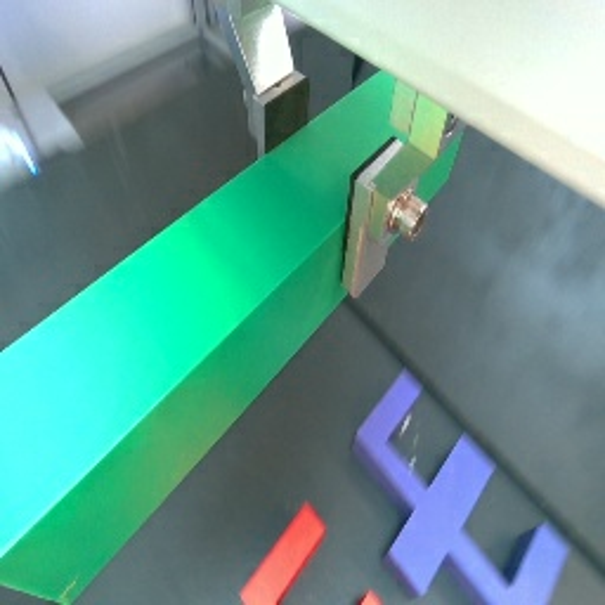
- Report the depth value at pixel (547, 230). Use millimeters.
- 313 millimeters.
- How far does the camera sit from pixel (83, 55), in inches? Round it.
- About 25 inches.
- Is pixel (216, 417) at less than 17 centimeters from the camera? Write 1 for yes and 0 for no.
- 1
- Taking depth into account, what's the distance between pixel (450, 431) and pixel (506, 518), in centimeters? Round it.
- 7 centimeters or so.
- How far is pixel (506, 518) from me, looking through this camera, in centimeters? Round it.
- Its depth is about 32 centimeters.
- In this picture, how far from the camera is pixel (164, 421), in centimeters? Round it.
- Close to 11 centimeters.
